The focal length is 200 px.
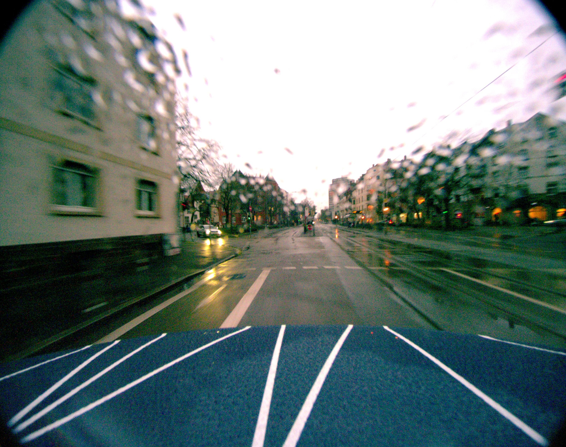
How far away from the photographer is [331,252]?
993 cm

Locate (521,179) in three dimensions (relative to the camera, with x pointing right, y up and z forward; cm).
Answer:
(4572, 883, 3829)

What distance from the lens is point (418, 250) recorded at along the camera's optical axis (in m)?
9.78

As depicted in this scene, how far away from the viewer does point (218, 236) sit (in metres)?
25.1

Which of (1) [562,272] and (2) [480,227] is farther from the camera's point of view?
(2) [480,227]

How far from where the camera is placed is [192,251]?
12.1 metres

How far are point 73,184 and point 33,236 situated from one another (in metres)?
1.91

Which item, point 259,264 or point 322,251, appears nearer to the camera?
point 259,264

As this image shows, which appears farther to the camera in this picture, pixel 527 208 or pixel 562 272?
pixel 527 208

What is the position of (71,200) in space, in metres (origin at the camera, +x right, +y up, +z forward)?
(-6.68, 0.78, 6.25)

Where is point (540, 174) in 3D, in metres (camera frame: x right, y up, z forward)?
(47.77, 9.52, 37.07)

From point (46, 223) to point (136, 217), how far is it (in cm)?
279

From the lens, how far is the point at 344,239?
1633 centimetres

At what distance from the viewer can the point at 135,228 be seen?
8237 mm

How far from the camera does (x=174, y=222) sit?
10.5 metres

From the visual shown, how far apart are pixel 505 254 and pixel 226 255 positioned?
12.9m

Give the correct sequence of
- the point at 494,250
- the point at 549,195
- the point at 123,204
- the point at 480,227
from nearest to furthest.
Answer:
the point at 123,204 < the point at 494,250 < the point at 480,227 < the point at 549,195

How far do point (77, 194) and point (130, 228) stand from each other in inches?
76.5

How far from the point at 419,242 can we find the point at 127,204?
632 inches

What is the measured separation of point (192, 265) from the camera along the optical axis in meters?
8.53

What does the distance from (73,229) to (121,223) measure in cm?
158

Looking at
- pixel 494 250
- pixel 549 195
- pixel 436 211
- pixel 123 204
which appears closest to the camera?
pixel 123 204

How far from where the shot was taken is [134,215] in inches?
323
